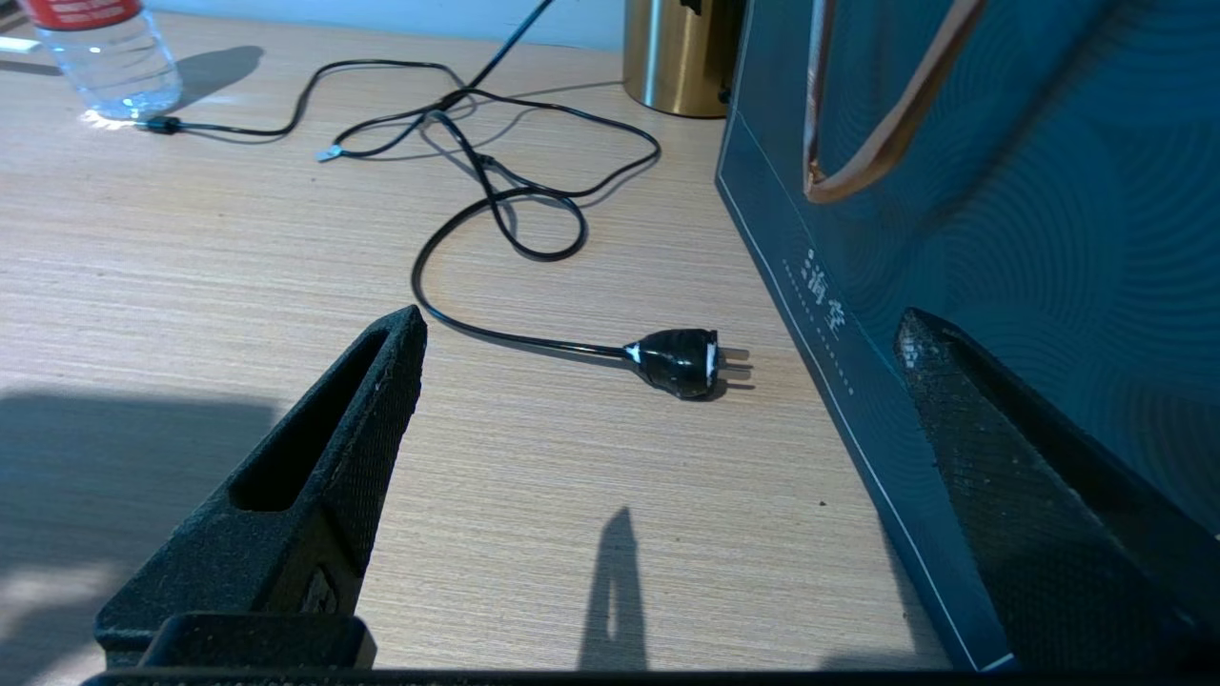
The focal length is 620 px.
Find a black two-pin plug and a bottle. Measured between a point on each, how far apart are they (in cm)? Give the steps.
Black two-pin plug: at (675, 355), depth ≈ 29.2 cm
Bottle: at (99, 34), depth ≈ 41.0 cm
Difference across the image ≈ 43.2 cm
Depth difference = 41.0 - 29.2 = 11.8 cm
Distance = sqrt(difference across the image^2 + depth difference^2) = sqrt(43.2^2 + 11.8^2) = 44.8 cm
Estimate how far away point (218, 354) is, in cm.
30.2
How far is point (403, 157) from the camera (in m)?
0.436
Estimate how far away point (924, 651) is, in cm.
22.5
